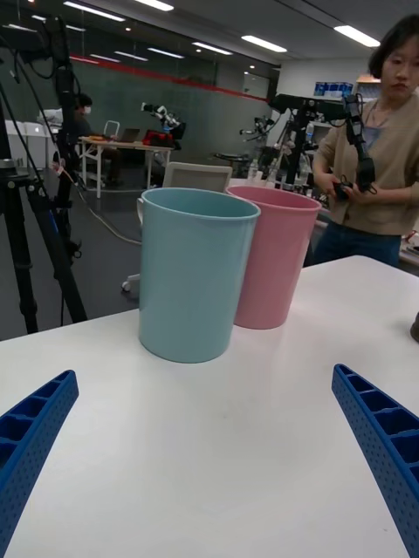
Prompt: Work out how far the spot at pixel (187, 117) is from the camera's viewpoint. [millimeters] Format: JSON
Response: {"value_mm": 5558}

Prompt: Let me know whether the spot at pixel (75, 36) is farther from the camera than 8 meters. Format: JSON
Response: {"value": false}

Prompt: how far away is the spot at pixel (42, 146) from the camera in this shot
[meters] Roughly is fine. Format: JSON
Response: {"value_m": 3.66}

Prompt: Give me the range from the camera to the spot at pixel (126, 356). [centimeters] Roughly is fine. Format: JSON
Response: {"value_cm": 47}

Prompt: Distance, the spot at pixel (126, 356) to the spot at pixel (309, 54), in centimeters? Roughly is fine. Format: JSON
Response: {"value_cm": 653}

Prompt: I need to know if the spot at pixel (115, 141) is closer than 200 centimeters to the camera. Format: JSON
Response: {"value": false}

